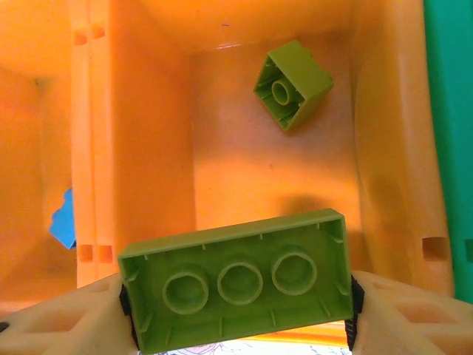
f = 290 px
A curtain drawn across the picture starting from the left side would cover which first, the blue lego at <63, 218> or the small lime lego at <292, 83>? The blue lego
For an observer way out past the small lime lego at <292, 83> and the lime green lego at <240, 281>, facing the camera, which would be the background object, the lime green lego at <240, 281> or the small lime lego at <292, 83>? The lime green lego
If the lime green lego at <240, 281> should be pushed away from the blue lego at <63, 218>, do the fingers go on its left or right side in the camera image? Left
